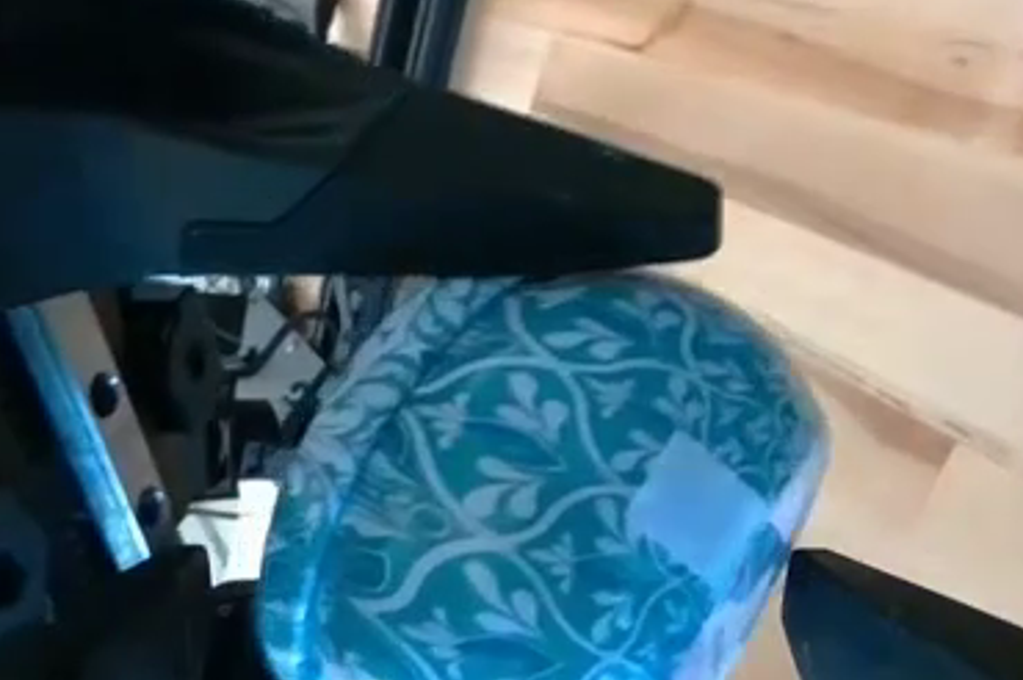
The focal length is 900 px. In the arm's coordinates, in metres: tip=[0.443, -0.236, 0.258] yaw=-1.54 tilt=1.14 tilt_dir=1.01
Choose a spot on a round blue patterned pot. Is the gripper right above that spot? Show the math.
Round blue patterned pot: at (518, 570)
Spot straight below the gripper: right of the picture
Gap right in the picture ≈ 0.023 m (measured parallel to the ground, though from here the point appears left of the landing spot)
Gap up in the picture ≈ 0.001 m
Picture right, in the arm's axes = (cos(yaw), sin(yaw)) = (cos(-1.54), sin(-1.54)) = (0.031, -1.000)
Picture up, in the arm's axes = (-sin(yaw), cos(yaw)) = (1.000, 0.031)
Move = gap right × picture right + gap up × picture up = 0.023 × (0.031, -1.000) + 0.001 × (1.000, 0.031) = (0.002, -0.023) m
Target = tip + move = (0.443, -0.236) + (0.002, -0.023) = (0.445, -0.259) m
Length of the move = √(0.002² + (-0.023)²) = 0.023 m
Lined up (within 0.02 m)? 0.023 ≥ 0.02, so no
